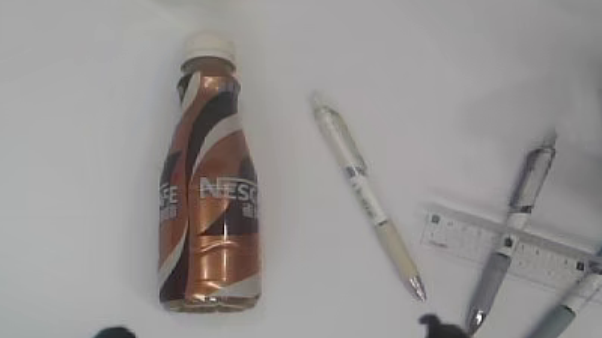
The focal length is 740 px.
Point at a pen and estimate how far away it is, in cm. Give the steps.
Position in the image: (331, 125)
Endpoints: (314, 92), (422, 299)
Size in the image = sqrt((422 - 314)^2 + (299 - 92)^2) = 233 px
Actual size ≈ 14.9 cm
Depth = focal length * actual size / size in the image = 740 * 14.9 / 233 = 47.3 cm
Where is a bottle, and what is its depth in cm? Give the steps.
Position in the image: (208, 182)
Endpoints: (209, 33), (209, 310)
Size in the image = 310 - 33 = 277 px
Actual size ≈ 16.4 cm
Depth = focal length * actual size / size in the image = 740 * 16.4 / 277 = 43.8 cm
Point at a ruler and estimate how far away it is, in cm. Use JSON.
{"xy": [553, 265], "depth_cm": 48.3}
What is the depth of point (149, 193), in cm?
45.3
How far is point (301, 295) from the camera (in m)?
0.456
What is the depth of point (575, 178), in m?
0.504
